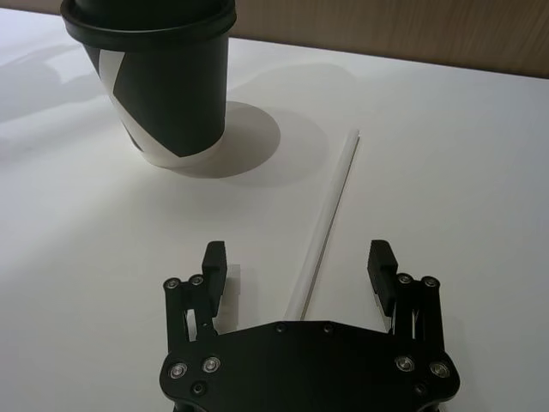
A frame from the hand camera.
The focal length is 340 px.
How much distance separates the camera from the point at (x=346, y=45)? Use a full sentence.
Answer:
The point at (x=346, y=45) lies at roughly 35.7 centimetres from the camera.
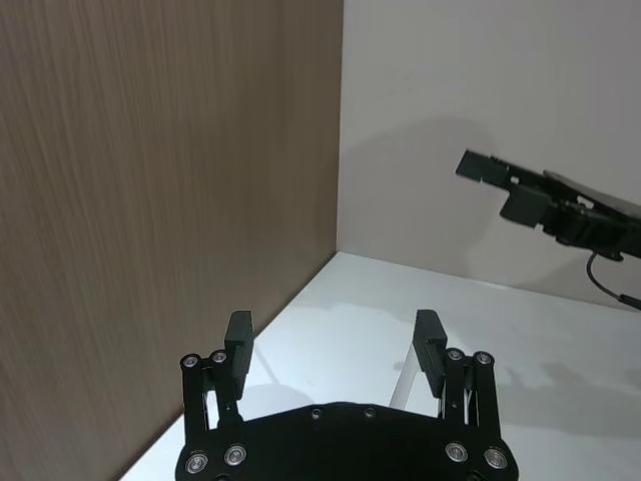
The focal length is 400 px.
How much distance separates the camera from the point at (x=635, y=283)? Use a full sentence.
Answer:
The point at (x=635, y=283) lies at roughly 60.6 centimetres from the camera.
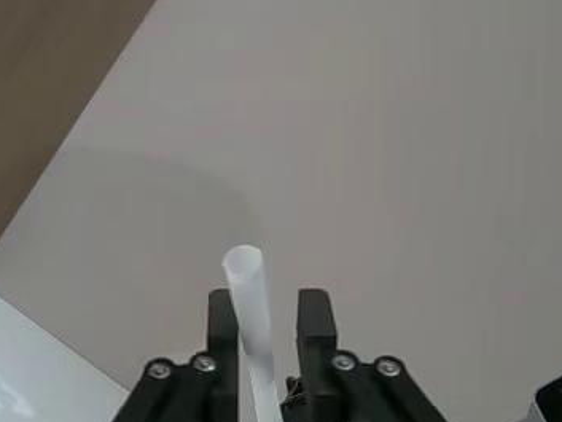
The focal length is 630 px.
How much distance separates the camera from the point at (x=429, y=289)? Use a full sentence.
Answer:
The point at (x=429, y=289) lies at roughly 71.9 centimetres from the camera.
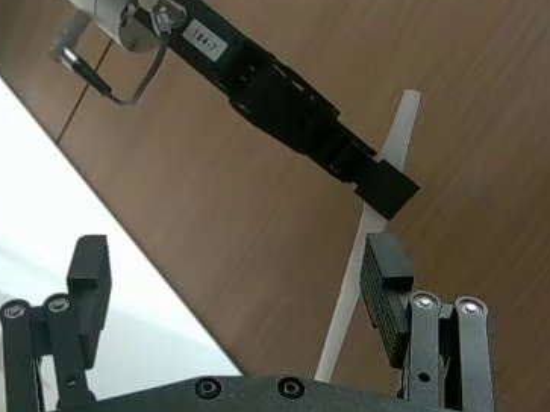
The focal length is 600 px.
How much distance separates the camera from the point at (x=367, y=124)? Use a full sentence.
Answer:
The point at (x=367, y=124) lies at roughly 51.0 centimetres from the camera.
